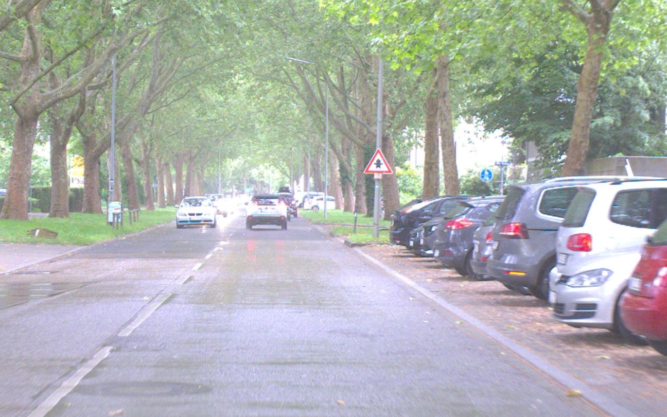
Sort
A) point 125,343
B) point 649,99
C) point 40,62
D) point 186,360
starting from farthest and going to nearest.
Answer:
point 40,62
point 649,99
point 125,343
point 186,360

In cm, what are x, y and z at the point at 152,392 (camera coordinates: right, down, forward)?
(-143, 145, 1395)

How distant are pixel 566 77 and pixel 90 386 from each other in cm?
5012

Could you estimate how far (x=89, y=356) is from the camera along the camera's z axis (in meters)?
17.2

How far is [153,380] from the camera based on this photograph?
49.2ft

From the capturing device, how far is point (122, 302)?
2574 cm

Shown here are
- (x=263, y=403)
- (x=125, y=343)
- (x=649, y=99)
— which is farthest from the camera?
(x=649, y=99)

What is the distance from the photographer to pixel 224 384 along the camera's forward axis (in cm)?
1458

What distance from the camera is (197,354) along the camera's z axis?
17.2 m

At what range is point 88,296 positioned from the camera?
27262mm

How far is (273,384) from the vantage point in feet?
48.1

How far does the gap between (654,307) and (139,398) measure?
15.0ft

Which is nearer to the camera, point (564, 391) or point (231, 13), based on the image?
point (564, 391)

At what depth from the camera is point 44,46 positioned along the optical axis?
216 ft

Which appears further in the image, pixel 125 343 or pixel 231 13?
pixel 231 13

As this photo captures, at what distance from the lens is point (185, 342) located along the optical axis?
1847cm

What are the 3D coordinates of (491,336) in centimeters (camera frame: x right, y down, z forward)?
(177, 142, 1980)

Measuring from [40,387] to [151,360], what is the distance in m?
2.23

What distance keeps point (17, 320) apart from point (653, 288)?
371 inches

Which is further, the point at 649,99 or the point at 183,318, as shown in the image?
the point at 649,99

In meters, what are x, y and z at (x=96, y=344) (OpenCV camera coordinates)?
(-2.48, 1.41, 18.44)

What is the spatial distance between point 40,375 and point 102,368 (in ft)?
2.12

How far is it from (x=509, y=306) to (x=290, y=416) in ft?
41.9
